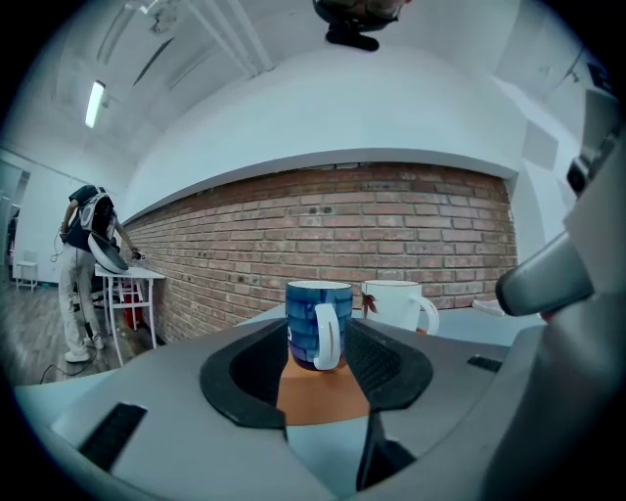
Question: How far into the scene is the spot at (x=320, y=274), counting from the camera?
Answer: 63.0 centimetres.

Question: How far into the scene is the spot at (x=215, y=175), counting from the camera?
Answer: 71.4 centimetres.

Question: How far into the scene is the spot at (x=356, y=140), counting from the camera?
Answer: 53.1 centimetres.

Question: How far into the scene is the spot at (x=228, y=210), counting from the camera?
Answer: 81.2 centimetres.

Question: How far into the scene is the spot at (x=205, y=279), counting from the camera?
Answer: 78.8 centimetres.

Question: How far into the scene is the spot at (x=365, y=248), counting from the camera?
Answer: 60.2 centimetres.

